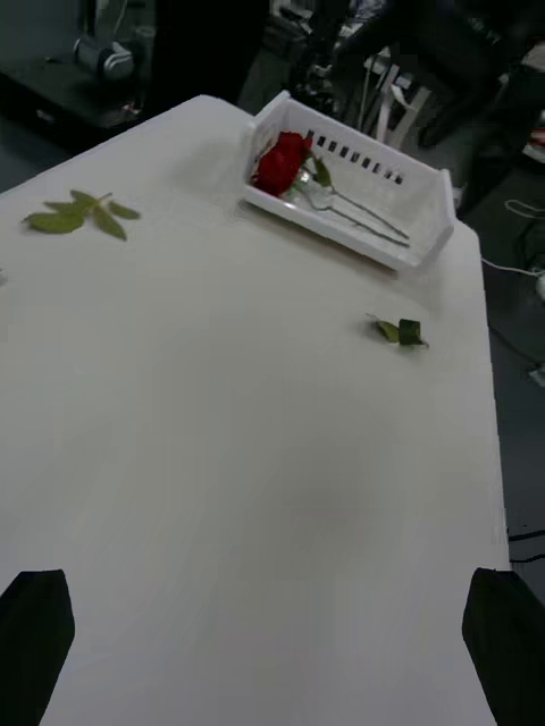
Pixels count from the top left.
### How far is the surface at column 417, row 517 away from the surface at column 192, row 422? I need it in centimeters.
Best guess: 25.2 centimeters.

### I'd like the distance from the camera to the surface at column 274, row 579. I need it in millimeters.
Its depth is about 373 millimeters.

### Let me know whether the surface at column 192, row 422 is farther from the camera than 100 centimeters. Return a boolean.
False

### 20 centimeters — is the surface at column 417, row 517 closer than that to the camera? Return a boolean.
False

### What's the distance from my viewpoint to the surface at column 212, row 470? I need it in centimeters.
About 41.9 centimeters from the camera.

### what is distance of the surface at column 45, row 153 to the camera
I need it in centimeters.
About 203.2 centimeters.

